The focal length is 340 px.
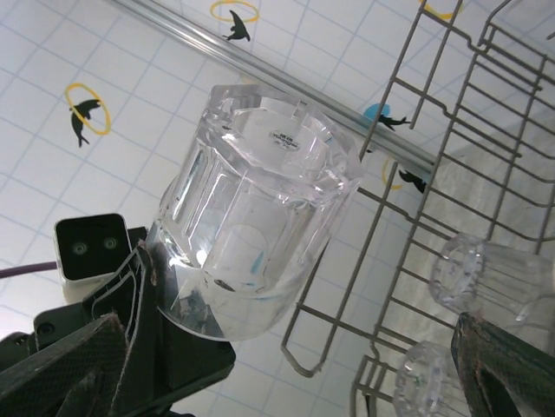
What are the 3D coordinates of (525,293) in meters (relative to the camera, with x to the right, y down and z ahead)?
(0.194, 0.067, 0.265)

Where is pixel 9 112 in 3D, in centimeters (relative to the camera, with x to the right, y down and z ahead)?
(-49.3, -17.5, 60.8)

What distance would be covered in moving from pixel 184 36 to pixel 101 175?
31.7 centimetres

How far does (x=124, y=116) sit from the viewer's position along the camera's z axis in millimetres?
649

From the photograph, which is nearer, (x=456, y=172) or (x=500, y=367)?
(x=500, y=367)

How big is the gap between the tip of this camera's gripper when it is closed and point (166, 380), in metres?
0.11

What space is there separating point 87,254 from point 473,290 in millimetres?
289

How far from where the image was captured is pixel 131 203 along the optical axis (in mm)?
631

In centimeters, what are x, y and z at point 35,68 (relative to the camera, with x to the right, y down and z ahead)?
(-45.9, -26.3, 62.6)

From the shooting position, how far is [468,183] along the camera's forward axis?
56.4cm

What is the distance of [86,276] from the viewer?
8.43 inches

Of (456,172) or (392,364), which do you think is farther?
(456,172)

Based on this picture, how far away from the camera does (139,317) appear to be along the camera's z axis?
14.0 cm

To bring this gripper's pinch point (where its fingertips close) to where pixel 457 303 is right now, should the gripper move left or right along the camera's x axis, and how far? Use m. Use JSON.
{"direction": "right", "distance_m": 0.146}

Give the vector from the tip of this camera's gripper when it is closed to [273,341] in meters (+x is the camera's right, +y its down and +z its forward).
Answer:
(-0.016, 0.217, 0.547)

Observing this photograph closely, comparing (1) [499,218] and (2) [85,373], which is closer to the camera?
(2) [85,373]

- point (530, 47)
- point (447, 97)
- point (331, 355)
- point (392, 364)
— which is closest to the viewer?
point (530, 47)

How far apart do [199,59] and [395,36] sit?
393 mm

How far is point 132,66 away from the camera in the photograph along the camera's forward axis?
66.4cm

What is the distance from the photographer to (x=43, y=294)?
56.9 cm

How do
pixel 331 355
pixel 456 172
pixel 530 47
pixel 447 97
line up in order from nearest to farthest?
pixel 530 47 < pixel 447 97 < pixel 456 172 < pixel 331 355

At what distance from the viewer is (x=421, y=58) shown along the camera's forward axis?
0.52m

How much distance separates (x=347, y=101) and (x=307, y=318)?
1.452ft

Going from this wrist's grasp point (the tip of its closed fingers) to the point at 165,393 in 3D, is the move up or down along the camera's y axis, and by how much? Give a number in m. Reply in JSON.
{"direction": "down", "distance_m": 0.057}

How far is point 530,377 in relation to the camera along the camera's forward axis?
6.5 cm

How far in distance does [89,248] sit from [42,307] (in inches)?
18.35
